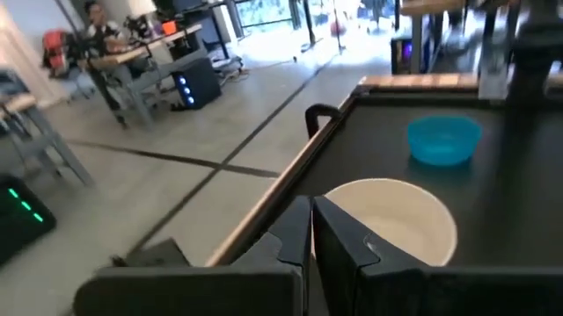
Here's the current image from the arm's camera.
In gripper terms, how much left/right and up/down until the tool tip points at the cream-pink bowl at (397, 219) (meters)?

right by 0.155 m, then down by 0.168 m

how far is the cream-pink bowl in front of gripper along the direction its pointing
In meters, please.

0.268 m

